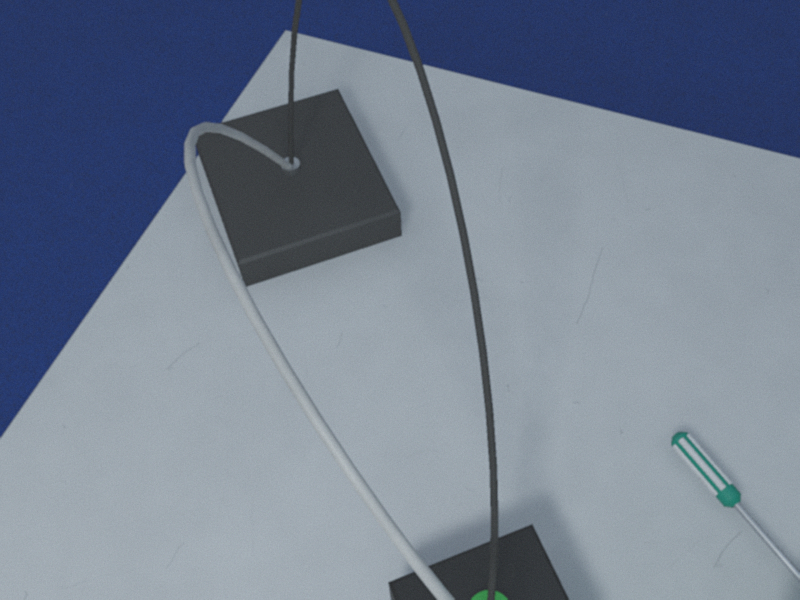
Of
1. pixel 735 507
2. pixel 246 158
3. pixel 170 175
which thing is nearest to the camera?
pixel 735 507

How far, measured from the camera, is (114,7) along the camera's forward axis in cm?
178.7

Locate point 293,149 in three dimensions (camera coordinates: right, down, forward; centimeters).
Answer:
(-7.2, -10.2, 58.4)

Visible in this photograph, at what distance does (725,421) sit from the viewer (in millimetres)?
516

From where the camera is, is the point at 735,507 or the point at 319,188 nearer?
the point at 735,507

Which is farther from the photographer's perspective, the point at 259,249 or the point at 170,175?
the point at 170,175

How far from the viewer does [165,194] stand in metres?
1.502

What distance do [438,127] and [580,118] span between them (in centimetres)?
32.4

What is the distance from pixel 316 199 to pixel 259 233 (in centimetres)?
4.6

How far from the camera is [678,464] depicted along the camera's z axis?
50.2 cm

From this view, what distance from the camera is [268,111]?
630 mm

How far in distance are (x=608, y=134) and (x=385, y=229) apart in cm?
19.4

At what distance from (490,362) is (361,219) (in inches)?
5.03

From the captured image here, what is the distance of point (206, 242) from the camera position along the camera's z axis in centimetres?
60.3

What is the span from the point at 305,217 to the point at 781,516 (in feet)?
1.121

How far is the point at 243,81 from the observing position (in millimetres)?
1653

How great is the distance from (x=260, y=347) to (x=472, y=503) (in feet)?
0.554

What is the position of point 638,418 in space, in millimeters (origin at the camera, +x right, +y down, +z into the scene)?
(144, 72, 519)

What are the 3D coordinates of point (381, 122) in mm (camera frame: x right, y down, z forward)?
(-14, -137, 662)

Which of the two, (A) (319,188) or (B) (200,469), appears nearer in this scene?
(B) (200,469)

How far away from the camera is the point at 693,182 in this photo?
2.032 feet

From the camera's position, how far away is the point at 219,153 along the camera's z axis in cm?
60.8

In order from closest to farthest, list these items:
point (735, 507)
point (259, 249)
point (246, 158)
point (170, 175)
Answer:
point (735, 507), point (259, 249), point (246, 158), point (170, 175)
